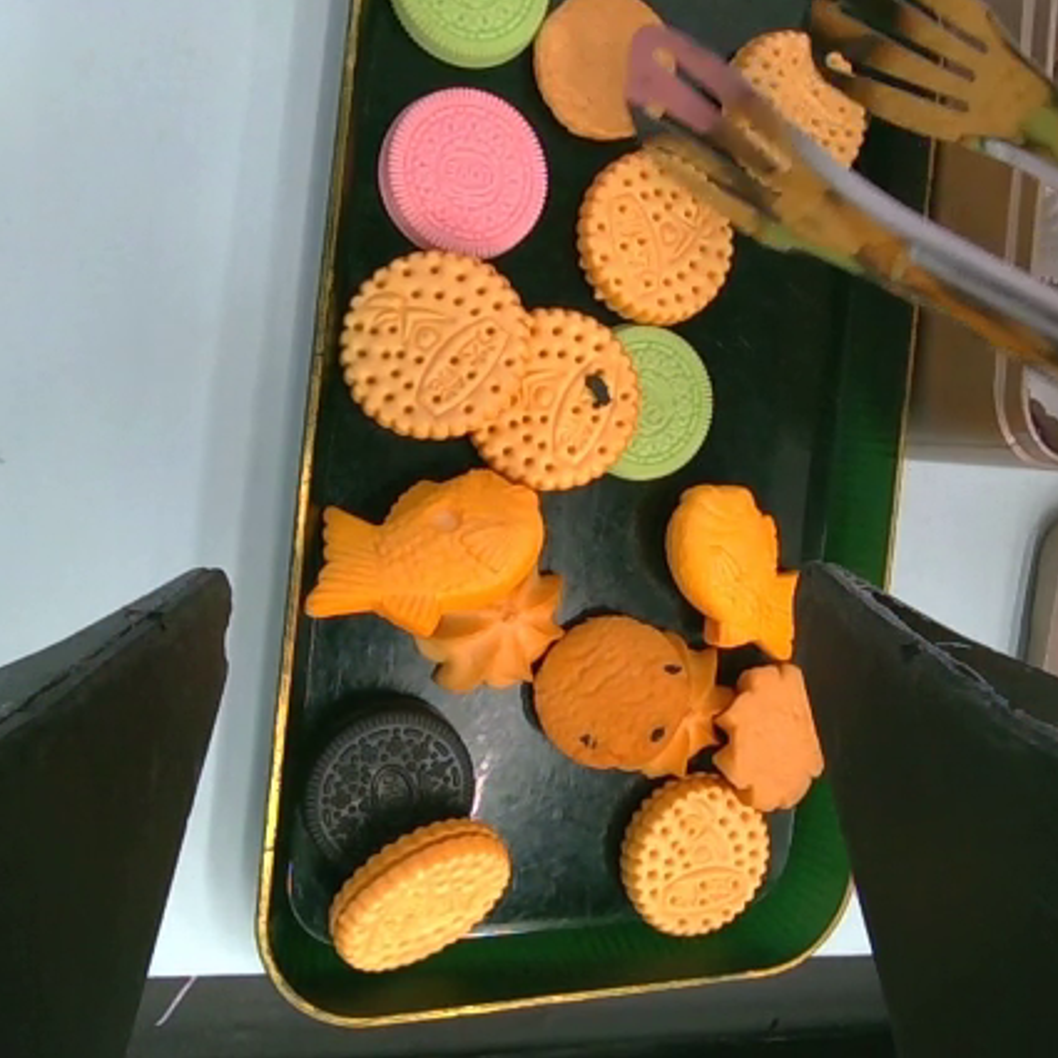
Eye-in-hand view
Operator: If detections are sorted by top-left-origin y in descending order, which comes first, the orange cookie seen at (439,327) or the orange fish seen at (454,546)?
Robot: the orange fish
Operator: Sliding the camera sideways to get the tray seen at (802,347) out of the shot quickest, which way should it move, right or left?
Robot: left
